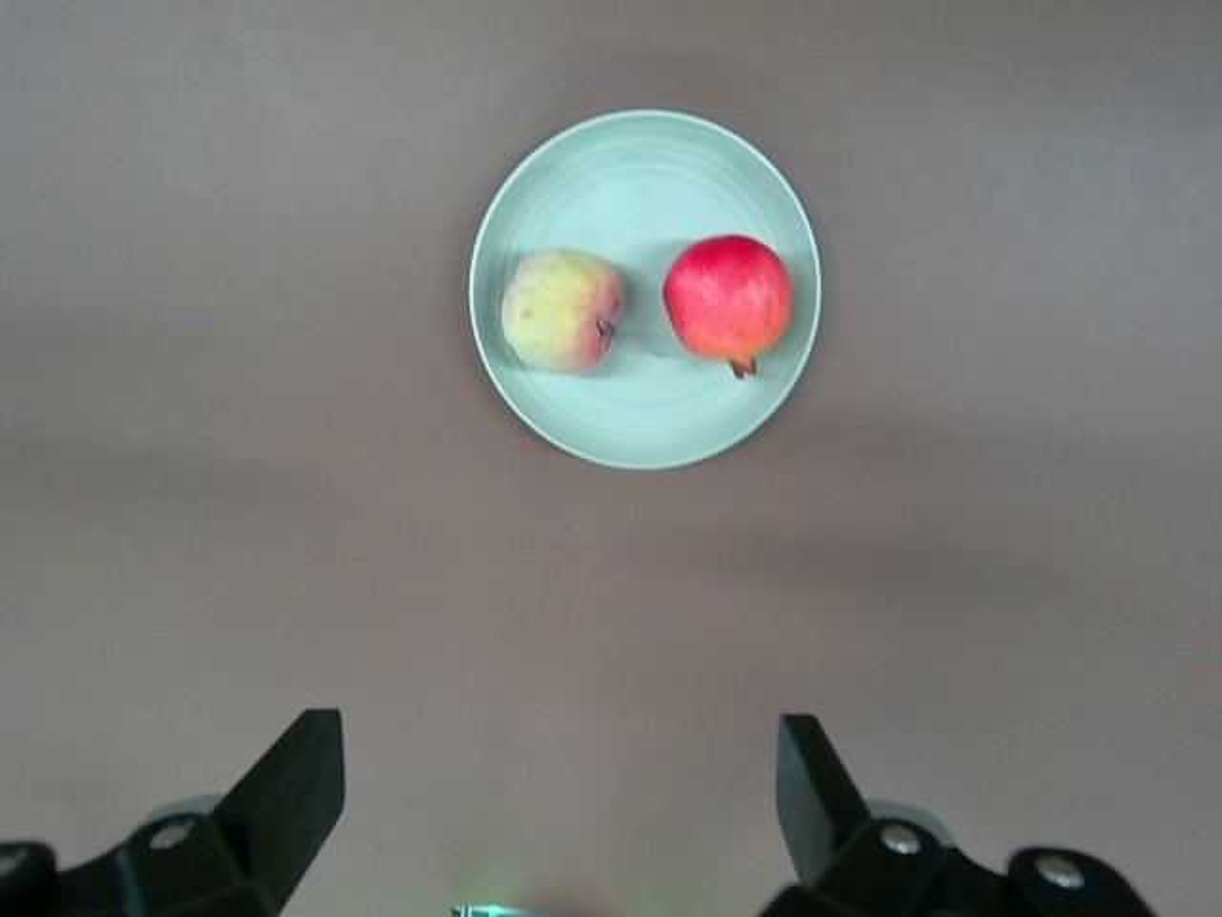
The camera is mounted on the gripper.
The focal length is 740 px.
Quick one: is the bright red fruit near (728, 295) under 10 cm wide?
yes
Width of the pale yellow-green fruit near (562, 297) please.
7.2 cm
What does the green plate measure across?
22.7 cm
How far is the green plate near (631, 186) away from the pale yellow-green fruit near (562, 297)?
9.7 cm
